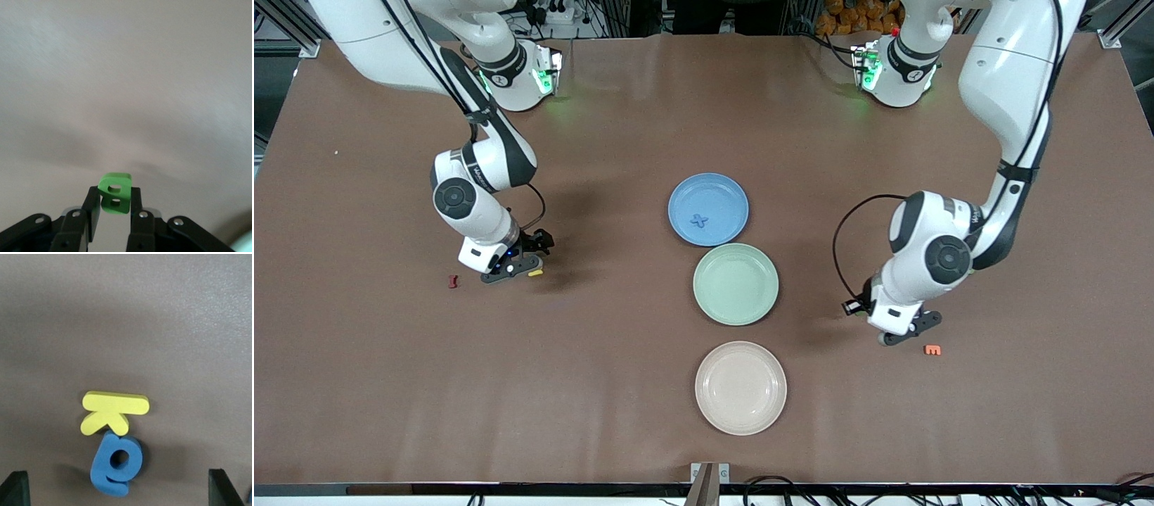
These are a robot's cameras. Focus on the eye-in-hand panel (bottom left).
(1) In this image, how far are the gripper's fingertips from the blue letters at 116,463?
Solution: 0.6 centimeters away.
